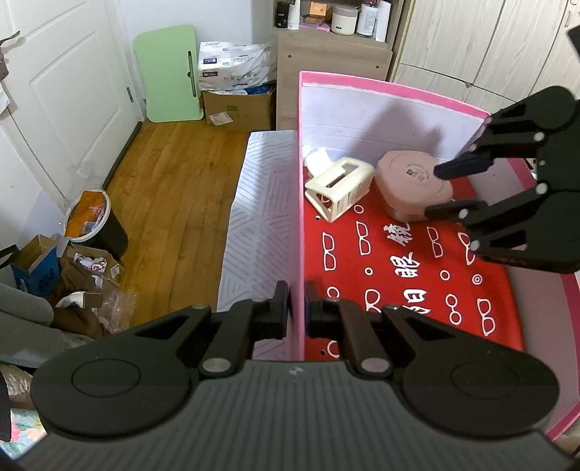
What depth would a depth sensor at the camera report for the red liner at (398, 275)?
0.202m.

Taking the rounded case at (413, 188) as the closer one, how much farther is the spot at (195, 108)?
1.135m.

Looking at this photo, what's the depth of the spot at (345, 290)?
0.194m, roughly.

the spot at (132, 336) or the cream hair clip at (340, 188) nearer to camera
The spot at (132, 336) sits closer.

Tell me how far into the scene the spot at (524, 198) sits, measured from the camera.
Its depth is about 0.114m.

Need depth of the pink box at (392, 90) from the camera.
It's about 0.207m away.

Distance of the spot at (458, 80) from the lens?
Depth: 0.875m.

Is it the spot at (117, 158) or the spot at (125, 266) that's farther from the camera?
The spot at (117, 158), I'd say.

